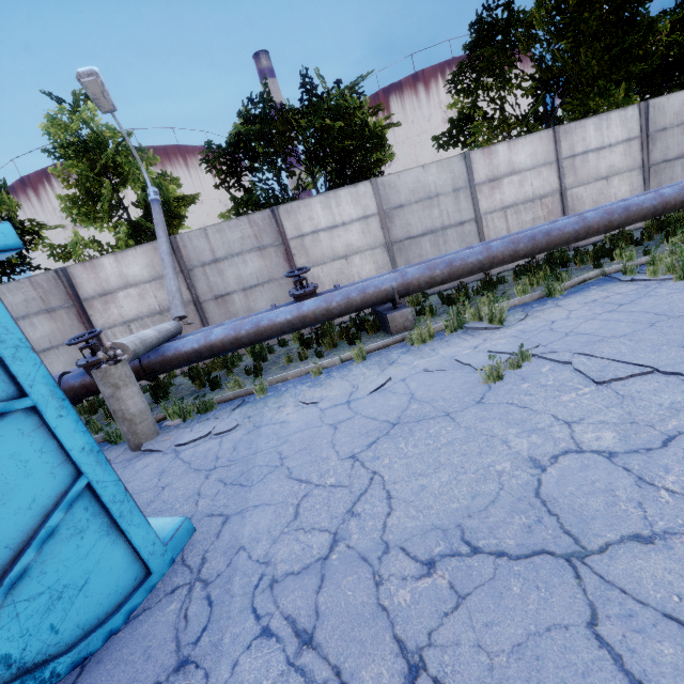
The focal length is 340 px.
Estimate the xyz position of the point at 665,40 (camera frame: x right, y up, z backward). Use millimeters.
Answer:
(12629, 11794, -13359)

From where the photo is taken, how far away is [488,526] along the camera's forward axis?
93.4 inches

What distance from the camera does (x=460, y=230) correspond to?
1044 centimetres

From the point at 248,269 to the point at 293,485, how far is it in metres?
7.54

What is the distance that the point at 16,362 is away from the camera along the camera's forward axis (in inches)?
85.0

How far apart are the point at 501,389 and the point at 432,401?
819 millimetres

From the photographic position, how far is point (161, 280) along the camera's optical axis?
9469 mm

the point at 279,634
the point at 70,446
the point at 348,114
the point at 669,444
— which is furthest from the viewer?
the point at 348,114

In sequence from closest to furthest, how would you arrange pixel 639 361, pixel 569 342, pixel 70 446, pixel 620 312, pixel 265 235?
pixel 70 446
pixel 639 361
pixel 569 342
pixel 620 312
pixel 265 235

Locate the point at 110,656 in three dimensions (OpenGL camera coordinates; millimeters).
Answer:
(-1526, -2076, -2256)

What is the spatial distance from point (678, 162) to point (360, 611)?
15.7 m

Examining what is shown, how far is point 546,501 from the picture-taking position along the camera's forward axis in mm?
2428

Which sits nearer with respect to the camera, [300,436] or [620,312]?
[300,436]

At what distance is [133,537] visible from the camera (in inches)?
103

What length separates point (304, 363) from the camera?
7539mm

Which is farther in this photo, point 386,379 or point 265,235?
point 265,235

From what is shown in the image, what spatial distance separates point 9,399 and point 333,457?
270 cm

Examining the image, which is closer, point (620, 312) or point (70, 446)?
point (70, 446)

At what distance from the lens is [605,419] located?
306 centimetres

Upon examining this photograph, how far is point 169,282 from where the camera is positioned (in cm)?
854

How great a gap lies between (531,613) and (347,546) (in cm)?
122

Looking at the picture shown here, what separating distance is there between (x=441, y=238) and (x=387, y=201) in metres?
2.02

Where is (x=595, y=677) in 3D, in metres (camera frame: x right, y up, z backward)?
(1.12, -1.48, -1.51)
